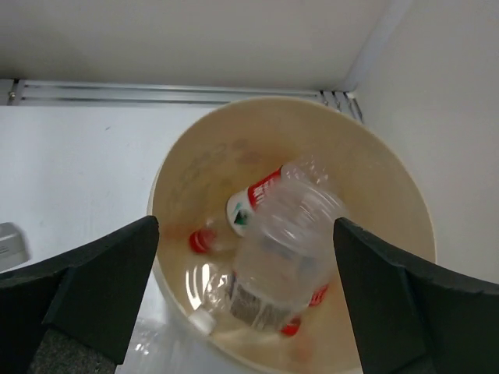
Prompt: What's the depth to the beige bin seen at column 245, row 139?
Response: 12.5 inches.

